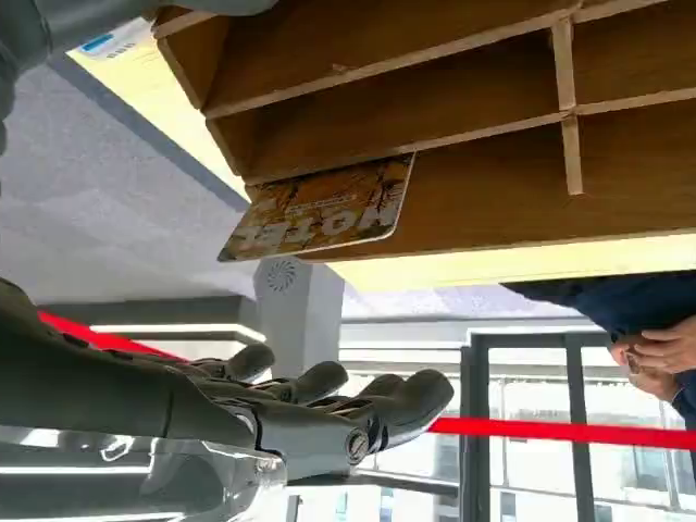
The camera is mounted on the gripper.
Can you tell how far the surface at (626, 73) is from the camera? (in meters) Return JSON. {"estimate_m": 0.115}
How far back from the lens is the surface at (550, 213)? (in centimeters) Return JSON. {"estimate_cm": 14.0}
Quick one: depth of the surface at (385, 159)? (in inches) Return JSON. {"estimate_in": 5.6}
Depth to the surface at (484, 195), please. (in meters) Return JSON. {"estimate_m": 0.152}
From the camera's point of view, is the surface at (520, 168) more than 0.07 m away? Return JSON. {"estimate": true}
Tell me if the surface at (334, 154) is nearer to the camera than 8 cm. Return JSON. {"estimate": false}
